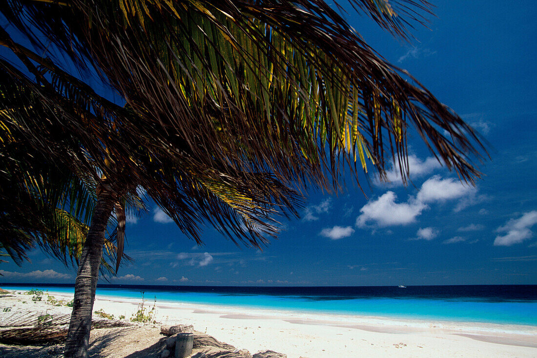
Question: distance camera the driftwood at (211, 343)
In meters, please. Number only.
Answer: 4.42

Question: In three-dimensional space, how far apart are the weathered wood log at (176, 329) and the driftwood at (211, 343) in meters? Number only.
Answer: 0.54

